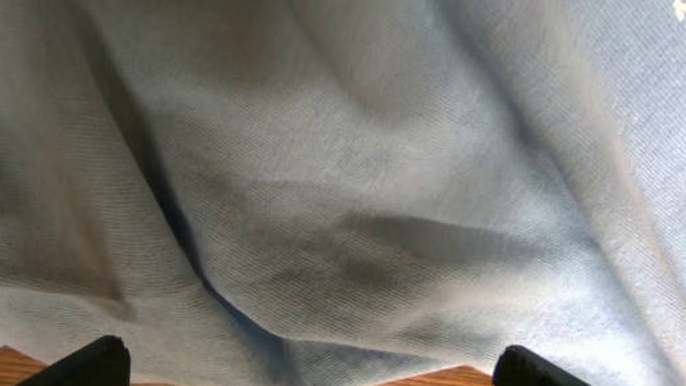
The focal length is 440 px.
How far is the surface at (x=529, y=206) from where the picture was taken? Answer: About 11.8 centimeters
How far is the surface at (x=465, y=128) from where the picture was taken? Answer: About 10.6 centimeters
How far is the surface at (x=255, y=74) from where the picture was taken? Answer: About 9.6 centimeters
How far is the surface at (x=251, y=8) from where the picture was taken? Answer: About 8.9 centimeters
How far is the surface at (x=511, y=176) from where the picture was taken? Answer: About 11.3 centimeters
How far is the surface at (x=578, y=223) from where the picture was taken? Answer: About 12.2 centimeters
